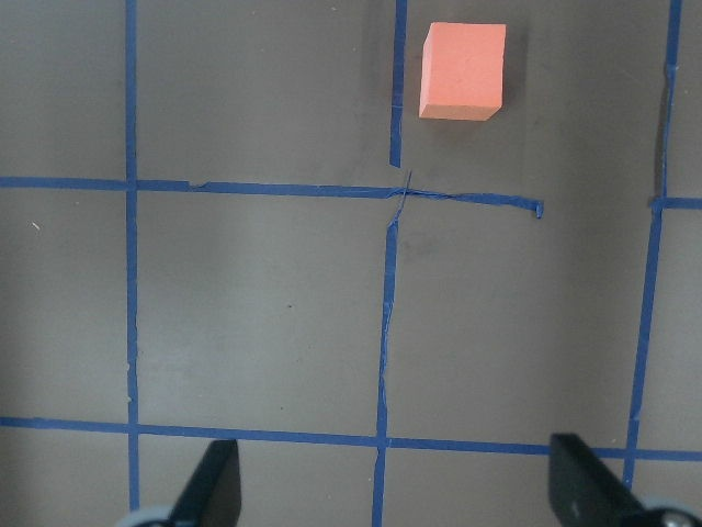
- move to the orange block at 464,54 in tool frame: right 7.3cm / up 19.2cm / forward 25.7cm
